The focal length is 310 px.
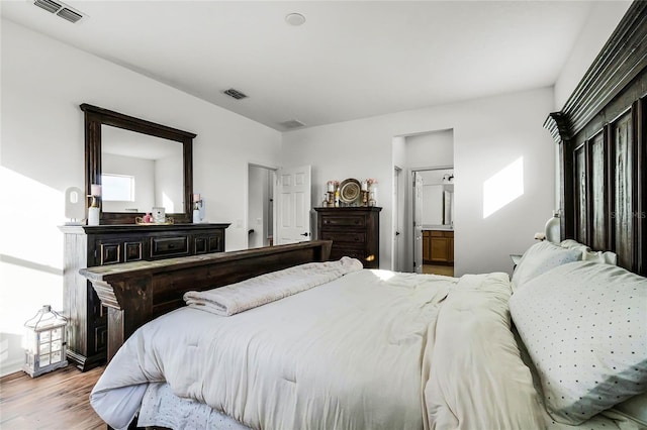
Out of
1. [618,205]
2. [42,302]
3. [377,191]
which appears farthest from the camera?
[377,191]

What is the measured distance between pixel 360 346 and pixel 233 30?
2680 millimetres

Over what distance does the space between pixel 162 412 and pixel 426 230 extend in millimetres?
7160

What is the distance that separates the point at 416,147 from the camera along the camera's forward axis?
5.71m

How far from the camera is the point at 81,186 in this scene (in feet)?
9.64

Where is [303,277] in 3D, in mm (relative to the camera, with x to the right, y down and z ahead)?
(-140, 442, 2182)

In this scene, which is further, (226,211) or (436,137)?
(436,137)

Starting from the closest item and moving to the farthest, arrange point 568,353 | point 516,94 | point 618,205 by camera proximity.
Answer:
point 568,353, point 618,205, point 516,94

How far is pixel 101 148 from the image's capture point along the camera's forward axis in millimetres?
3088

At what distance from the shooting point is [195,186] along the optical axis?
4117 millimetres

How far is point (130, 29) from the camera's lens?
2592 mm

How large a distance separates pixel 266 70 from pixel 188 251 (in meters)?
2.20

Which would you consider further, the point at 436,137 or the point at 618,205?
the point at 436,137

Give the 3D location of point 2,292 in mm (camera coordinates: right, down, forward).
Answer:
(-2562, 617, 2449)

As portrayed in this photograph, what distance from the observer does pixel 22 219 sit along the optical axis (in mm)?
2564

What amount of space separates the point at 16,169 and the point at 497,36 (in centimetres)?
426

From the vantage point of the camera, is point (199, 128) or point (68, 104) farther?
point (199, 128)

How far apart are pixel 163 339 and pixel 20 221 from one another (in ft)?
7.14

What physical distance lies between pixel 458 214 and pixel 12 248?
477 cm

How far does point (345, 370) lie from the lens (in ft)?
3.44

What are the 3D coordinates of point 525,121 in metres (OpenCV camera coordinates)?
(2.57, -1.19, 3.90)

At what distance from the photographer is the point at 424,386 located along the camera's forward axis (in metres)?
0.94

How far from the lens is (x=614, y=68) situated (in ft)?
5.24
